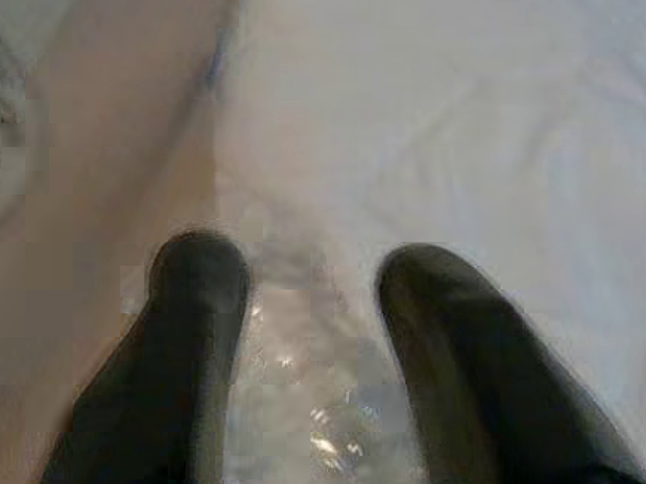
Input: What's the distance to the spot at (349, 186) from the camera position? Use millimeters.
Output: 239
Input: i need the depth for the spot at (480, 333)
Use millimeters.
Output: 76
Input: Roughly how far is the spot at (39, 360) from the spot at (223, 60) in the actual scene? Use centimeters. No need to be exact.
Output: 17
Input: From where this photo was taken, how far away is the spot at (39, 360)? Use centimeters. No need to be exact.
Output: 14
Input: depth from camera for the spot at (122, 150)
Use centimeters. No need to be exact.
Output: 19
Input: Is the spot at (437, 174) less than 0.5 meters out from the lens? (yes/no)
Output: Yes.
